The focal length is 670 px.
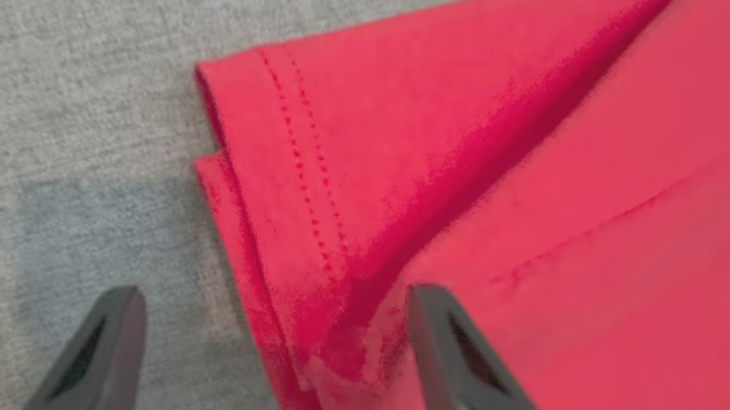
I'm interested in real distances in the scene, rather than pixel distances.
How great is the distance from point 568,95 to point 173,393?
0.356ft

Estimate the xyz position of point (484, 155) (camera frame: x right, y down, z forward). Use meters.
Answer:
(0.026, -0.010, 0.151)

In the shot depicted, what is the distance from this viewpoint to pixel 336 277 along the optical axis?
0.138 meters

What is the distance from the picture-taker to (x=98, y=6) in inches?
4.96

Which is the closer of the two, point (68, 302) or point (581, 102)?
point (68, 302)

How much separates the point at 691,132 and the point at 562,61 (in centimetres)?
3.4

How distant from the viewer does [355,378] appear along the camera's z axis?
0.430 feet

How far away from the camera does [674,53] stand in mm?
159

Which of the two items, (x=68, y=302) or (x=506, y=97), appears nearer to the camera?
(x=68, y=302)

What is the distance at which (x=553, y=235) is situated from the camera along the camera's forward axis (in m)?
0.151

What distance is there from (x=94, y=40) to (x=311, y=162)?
0.160 feet

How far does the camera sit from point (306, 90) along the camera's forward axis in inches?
5.29

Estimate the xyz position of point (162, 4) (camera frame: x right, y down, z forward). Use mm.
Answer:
(-40, -40, 130)

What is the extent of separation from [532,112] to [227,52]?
0.226 ft

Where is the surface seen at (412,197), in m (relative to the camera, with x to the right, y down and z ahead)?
(0.010, -0.001, 0.144)

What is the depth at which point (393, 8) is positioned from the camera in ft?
0.484

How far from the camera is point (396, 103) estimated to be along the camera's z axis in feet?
0.466

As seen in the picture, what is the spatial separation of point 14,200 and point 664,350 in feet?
0.515

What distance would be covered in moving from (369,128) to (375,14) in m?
0.026

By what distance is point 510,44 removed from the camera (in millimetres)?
153
